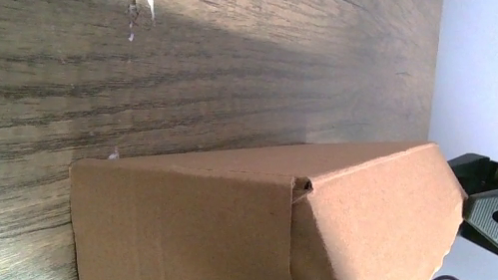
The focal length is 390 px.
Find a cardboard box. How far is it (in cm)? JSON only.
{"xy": [268, 245], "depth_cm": 9.7}
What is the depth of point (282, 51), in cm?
24.8
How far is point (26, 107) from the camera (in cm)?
12.3
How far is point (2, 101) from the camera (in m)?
0.117
